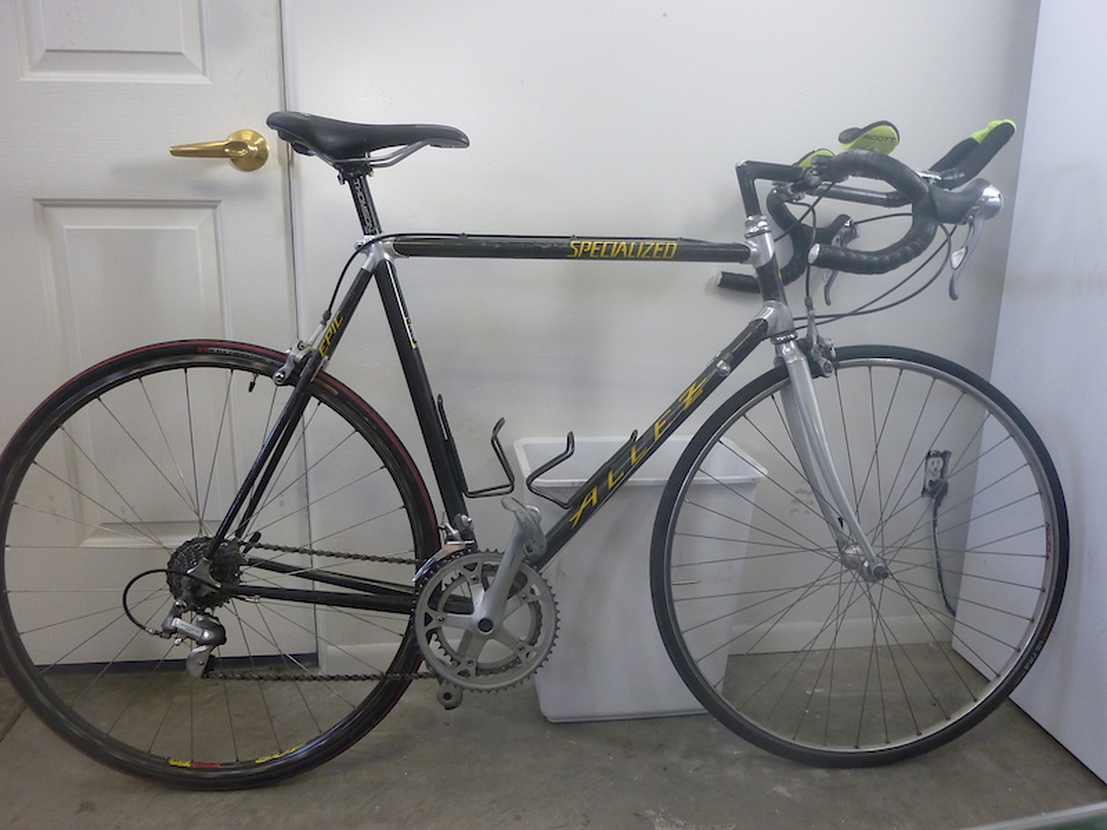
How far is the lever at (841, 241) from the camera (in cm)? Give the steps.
Opposite edges: (856, 223), (824, 302)
Actual size ≈ 14.9 cm
Size in the image = sqrt((856 - 824)^2 + (302 - 223)^2) = 85 px
Focal length ≈ 800 px
Distance from the camera = focal length * actual size / size in the image = 800 * 14.9 / 85 = 140.2 cm
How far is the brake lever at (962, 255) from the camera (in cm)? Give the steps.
Opposite edges: (983, 179), (957, 300)
Actual size ≈ 15.7 cm
Size in the image = sqrt((983 - 957)^2 + (300 - 179)^2) = 124 px
Distance from the camera = focal length * actual size / size in the image = 800 * 15.7 / 124 = 101.3 cm
